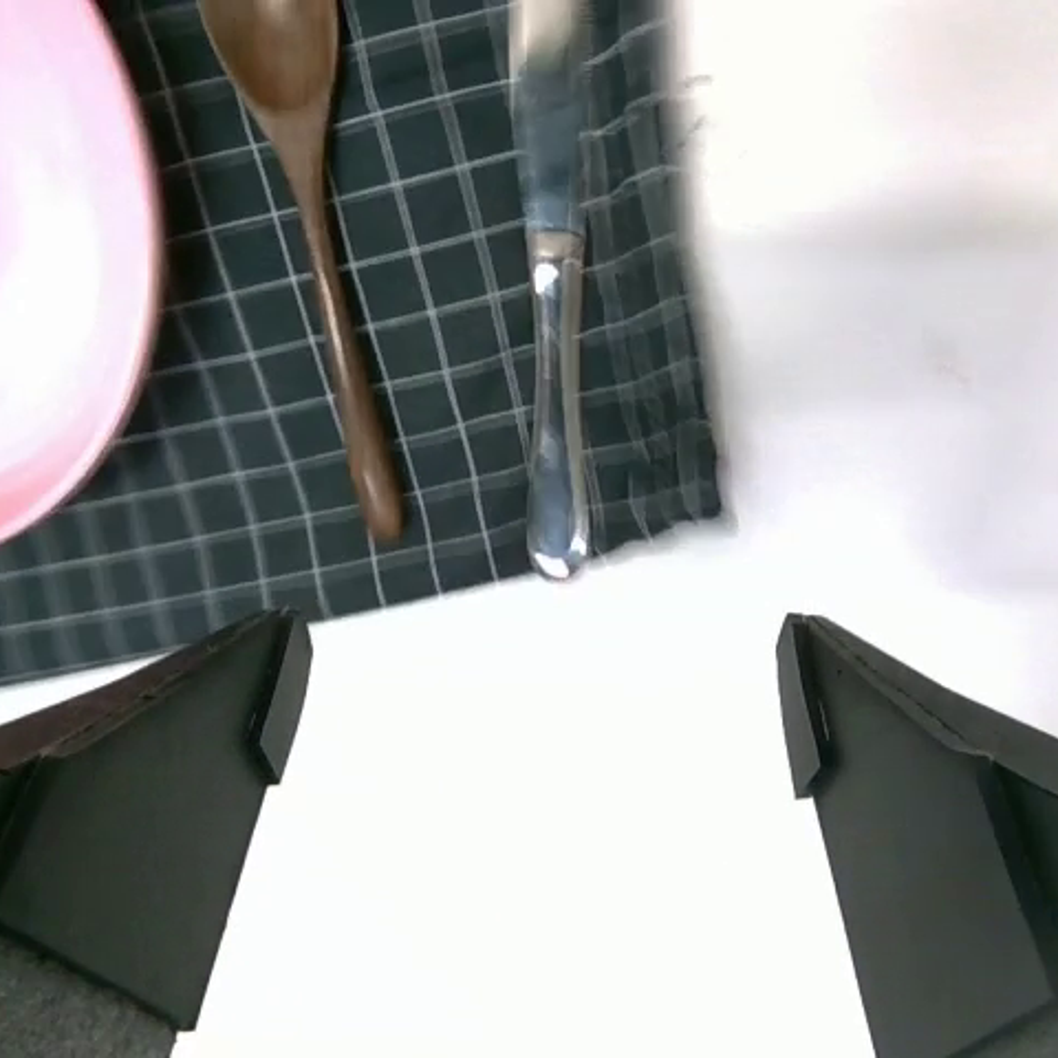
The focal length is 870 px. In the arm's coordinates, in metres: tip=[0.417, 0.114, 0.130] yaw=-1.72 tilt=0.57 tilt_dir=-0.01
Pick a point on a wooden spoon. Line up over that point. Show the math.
Wooden spoon: at (276, 45)
Where the gripper would land: (586, 483)
Offset right in the image ≈ -0.076 m
Offset up in the image ≈ 0.111 m
Image right, in the arm's axes = (cos(yaw), sin(yaw)) = (cos(-1.72), sin(-1.72)) = (-0.149, -0.989)
Image up, in the arm's axes = (-sin(yaw), cos(yaw)) = (0.989, -0.149)
Move = offset right × image right + offset up × image up = -0.076 × (-0.149, -0.989) + 0.111 × (0.989, -0.149) = (0.121, 0.059) m
Target = tip + move = (0.417, 0.114) + (0.121, 0.059) = (0.538, 0.173) m
Distance to move = √(0.121² + 0.059²) = 0.135 m
Lined up to begin with (within 0.02 m)? 0.135 ≥ 0.02, so no
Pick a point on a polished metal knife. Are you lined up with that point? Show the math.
Polished metal knife: at (560, 188)
Where the gripper would land: (586, 483)
Offset right in the image ≈ -0.008 m
Offset up in the image ≈ 0.078 m
Image right, in the arm's axes = (cos(yaw), sin(yaw)) = (cos(-1.72), sin(-1.72)) = (-0.149, -0.989)
Image up, in the arm's axes = (-sin(yaw), cos(yaw)) = (0.989, -0.149)
Move = offset right × image right + offset up × image up = -0.008 × (-0.149, -0.989) + 0.078 × (0.989, -0.149) = (0.078, -0.004) m
Target = tip + move = (0.417, 0.114) + (0.078, -0.004) = (0.495, 0.110) m
Distance to move = √(0.078² + (-0.004)²) = 0.078 m
Lined up (within 0.02 m)? 0.078 ≥ 0.02, so no
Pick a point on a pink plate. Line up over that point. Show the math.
Pink plate: at (3, 188)
Where the gripper would land: (586, 483)
Offset right in the image ≈ -0.159 m
Offset up in the image ≈ 0.079 m
Image right, in the arm's axes = (cos(yaw), sin(yaw)) = (cos(-1.72), sin(-1.72)) = (-0.149, -0.989)
Image up, in the arm's axes = (-sin(yaw), cos(yaw)) = (0.989, -0.149)
Move = offset right × image right + offset up × image up = -0.159 × (-0.149, -0.989) + 0.079 × (0.989, -0.149) = (0.102, 0.145) m
Target = tip + move = (0.417, 0.114) + (0.102, 0.145) = (0.519, 0.259) m
Distance to move = √(0.102² + 0.145²) = 0.177 m
Lined up to begin with (within 0.02 m)? 0.177 ≥ 0.02, so no
